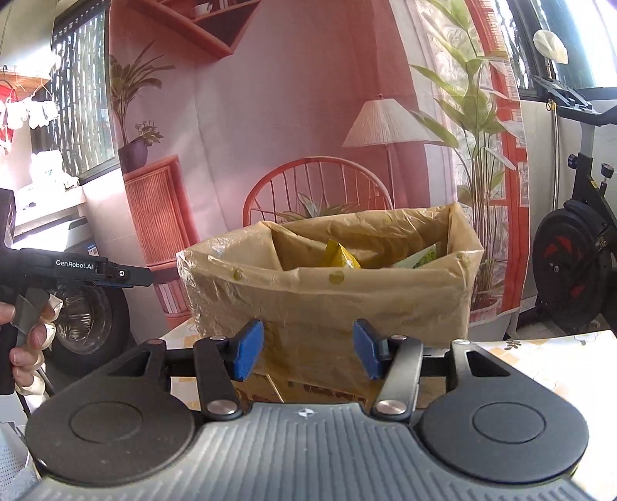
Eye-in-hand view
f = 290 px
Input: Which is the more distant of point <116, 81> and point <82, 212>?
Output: point <82, 212>
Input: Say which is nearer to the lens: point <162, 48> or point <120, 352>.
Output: point <162, 48>
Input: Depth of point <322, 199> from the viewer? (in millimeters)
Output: 728
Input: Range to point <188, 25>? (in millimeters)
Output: 558
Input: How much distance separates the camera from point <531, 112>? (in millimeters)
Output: 875
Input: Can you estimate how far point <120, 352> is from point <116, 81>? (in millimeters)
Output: 1067
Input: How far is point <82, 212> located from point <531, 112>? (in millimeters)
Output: 2136
